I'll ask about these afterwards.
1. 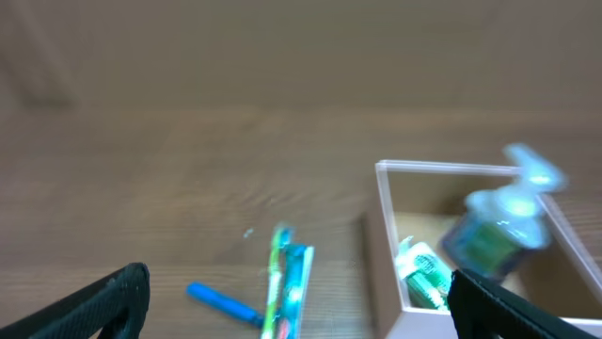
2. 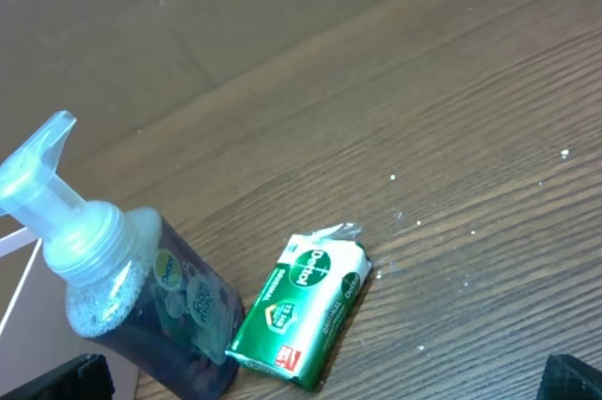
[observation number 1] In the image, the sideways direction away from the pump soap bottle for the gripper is left.
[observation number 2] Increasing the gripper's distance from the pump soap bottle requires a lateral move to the right.
